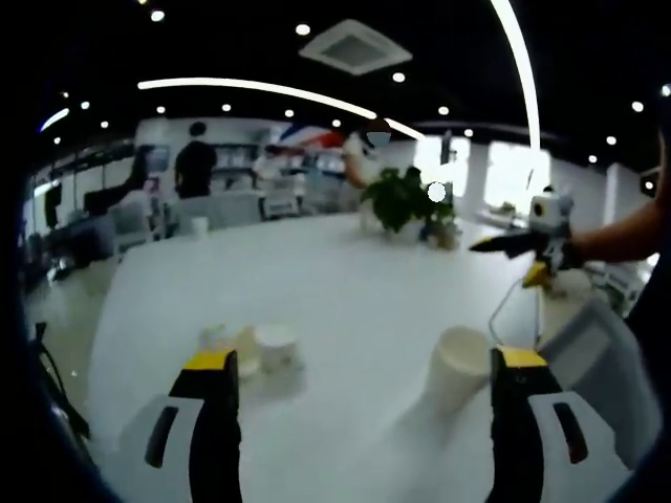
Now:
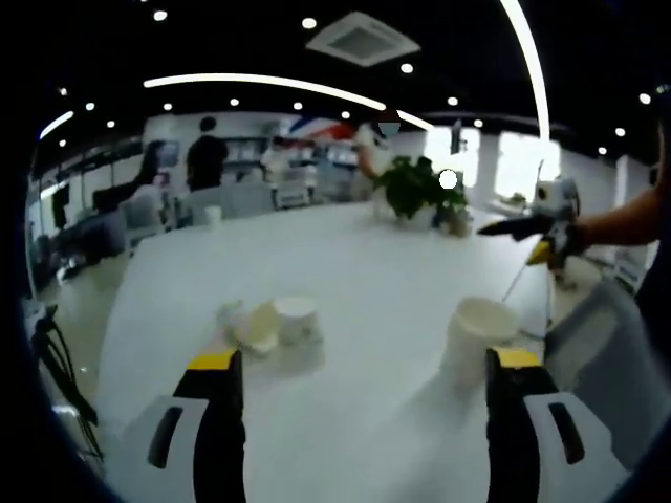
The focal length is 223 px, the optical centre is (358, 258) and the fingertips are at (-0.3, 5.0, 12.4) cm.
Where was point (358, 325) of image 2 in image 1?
[341, 348]
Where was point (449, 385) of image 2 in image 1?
[431, 411]
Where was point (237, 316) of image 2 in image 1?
[219, 340]
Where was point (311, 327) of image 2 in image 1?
[292, 356]
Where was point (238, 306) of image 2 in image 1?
[220, 330]
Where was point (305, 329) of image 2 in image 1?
[285, 358]
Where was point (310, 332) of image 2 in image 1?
[291, 360]
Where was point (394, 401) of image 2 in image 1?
[377, 425]
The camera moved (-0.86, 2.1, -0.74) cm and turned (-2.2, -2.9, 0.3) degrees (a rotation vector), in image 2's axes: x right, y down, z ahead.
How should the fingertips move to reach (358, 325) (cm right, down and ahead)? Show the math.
Same point in image 1: (341, 348)
Lens distortion: too large to triangulate
Estimated depth ~ 34.2 cm
Right of the camera ~ -0.1 cm
Down from the camera ~ 10.6 cm
Offset = (right, down, depth) - fingertips = (-0.1, 10.6, 34.2) - (-0.3, 5.0, 12.4) = (0.2, 5.6, 21.8) cm
Would the fingertips close on that exact spot? no
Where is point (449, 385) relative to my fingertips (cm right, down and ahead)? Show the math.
Same point in image 1: (431, 411)
Lens distortion: too large to triangulate
Estimated depth ~ 23.0 cm
Right of the camera ~ 11.3 cm
Down from the camera ~ 15.9 cm
Offset = (right, down, depth) - fingertips = (11.3, 15.9, 23.0) - (-0.3, 5.0, 12.4) = (11.6, 10.9, 10.6) cm
Would the fingertips close on that exact spot? no
